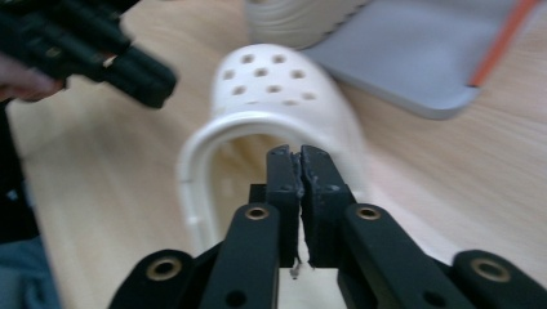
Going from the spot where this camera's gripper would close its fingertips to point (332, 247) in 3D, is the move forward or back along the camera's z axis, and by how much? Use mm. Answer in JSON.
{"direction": "back", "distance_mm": 35}

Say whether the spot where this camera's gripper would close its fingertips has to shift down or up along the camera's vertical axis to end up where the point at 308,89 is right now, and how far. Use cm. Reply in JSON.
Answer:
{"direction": "up", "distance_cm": 4.8}

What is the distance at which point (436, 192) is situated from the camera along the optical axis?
18.6cm

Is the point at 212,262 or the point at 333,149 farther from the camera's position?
the point at 333,149

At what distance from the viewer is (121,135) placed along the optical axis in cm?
31.0

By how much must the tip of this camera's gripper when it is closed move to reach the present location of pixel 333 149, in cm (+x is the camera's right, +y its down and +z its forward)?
(1.9, -0.9, 1.9)

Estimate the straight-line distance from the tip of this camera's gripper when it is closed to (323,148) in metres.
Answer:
0.023

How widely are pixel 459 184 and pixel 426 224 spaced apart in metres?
0.036

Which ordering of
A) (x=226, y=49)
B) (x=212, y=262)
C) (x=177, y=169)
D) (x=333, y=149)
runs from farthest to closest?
1. (x=226, y=49)
2. (x=177, y=169)
3. (x=333, y=149)
4. (x=212, y=262)

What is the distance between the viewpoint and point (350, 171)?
0.490 ft

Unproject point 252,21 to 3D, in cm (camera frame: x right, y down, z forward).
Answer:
(-1.9, -12.5, 26.2)

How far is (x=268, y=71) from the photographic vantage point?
197mm

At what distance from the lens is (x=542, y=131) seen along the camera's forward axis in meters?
0.186

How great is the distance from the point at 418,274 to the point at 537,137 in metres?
0.203

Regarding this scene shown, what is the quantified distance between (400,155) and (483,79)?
78mm

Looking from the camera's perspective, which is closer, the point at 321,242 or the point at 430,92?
the point at 321,242

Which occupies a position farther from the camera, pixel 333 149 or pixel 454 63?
pixel 454 63

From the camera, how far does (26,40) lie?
167 mm

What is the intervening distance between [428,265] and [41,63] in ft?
0.724

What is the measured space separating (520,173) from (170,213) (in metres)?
0.256

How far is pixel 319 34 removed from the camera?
270 millimetres

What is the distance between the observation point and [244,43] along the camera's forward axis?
0.329 m

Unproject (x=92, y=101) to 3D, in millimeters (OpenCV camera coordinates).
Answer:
(-235, -69, 362)

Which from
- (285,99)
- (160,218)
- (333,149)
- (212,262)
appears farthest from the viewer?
(160,218)

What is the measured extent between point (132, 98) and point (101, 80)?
0.071 ft

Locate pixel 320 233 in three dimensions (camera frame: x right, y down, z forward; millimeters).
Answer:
(13, 22, 76)

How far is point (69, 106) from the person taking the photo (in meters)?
0.372
